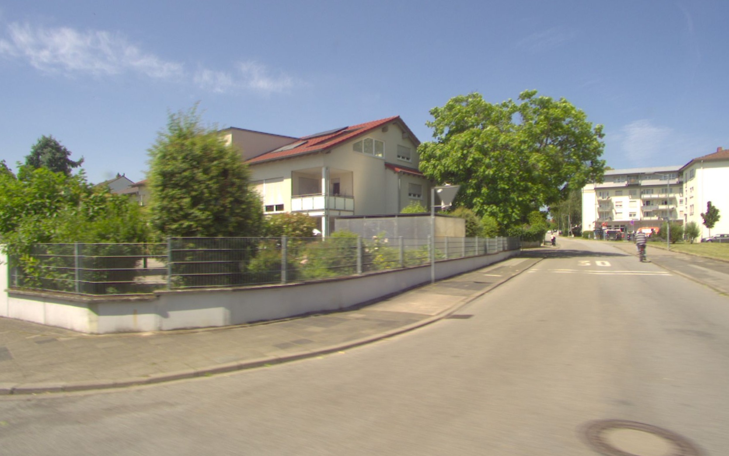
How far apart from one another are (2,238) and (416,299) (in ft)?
28.4

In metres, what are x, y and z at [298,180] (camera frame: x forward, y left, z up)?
(28.62, 4.39, 3.02)

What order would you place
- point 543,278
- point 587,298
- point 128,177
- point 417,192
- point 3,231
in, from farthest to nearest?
point 128,177 → point 417,192 → point 543,278 → point 587,298 → point 3,231

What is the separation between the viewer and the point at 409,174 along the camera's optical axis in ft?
103

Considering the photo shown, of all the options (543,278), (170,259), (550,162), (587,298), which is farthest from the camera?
(550,162)

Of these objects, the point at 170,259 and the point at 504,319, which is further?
the point at 504,319

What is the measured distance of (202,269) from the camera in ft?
25.7

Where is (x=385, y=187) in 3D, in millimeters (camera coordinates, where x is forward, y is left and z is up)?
(31211, -1569, 2839)

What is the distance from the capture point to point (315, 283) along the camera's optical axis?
852 cm

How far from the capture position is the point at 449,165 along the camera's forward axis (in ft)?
97.3

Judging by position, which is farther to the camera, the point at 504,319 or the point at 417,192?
the point at 417,192

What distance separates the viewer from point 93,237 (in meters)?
7.38

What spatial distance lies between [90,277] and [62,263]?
2.48 feet

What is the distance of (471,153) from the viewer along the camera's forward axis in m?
32.6

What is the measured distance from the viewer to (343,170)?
2770cm

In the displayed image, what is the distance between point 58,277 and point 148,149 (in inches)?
106

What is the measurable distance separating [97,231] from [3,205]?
115 inches

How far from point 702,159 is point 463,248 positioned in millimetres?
69725

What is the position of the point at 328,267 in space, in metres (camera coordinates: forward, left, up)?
(9.92, 0.82, -0.88)

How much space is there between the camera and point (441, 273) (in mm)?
15369

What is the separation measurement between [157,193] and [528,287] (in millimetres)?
10547

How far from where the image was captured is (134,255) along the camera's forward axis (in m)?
7.68

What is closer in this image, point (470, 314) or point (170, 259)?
point (170, 259)
